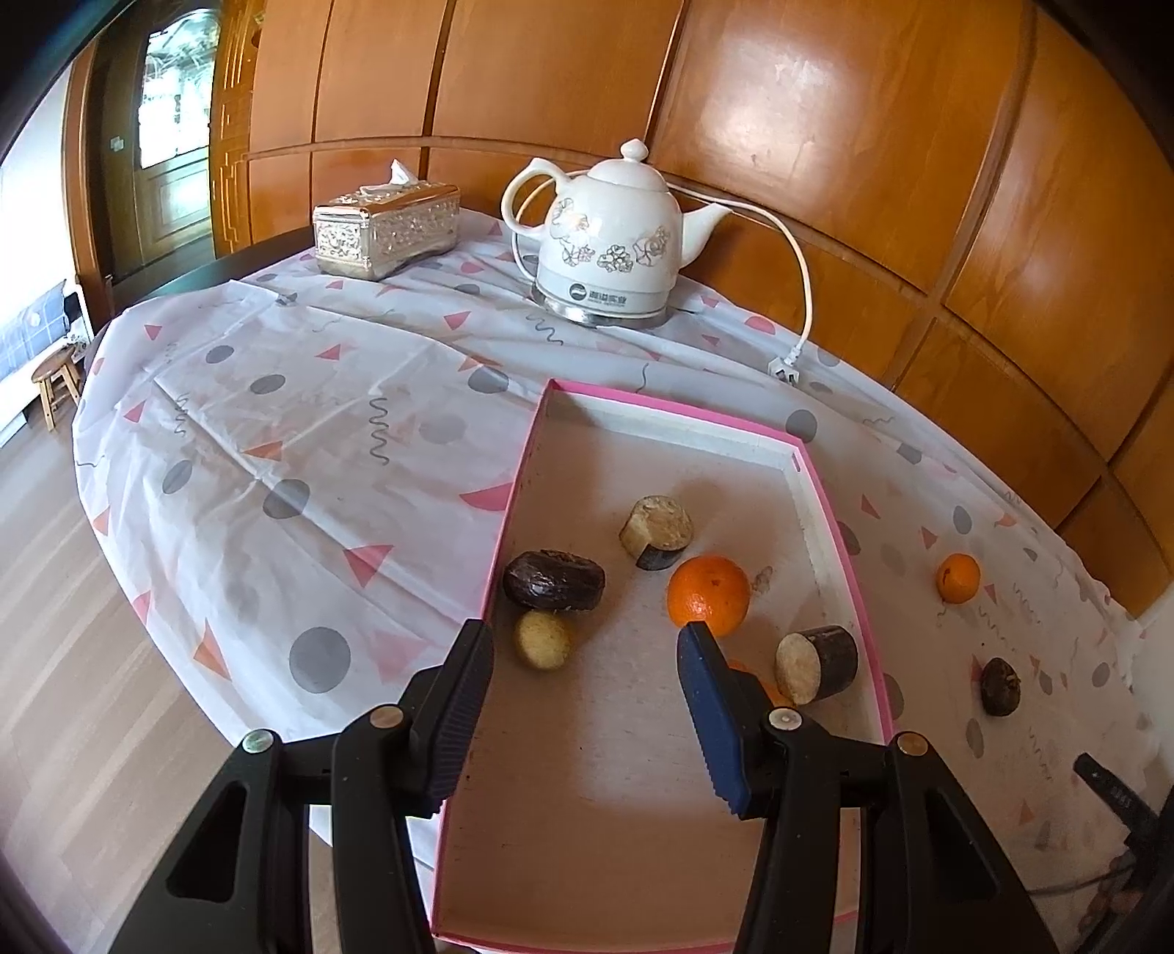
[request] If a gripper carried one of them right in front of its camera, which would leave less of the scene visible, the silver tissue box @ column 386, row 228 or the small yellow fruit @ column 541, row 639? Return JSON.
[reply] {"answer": "the silver tissue box"}
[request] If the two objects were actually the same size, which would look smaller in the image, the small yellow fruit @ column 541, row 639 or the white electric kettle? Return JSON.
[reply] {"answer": "the white electric kettle"}
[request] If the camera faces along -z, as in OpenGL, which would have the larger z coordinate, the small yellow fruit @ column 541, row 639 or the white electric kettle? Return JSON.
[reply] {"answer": "the small yellow fruit"}
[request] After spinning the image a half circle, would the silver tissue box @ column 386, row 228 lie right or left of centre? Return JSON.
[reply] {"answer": "right"}
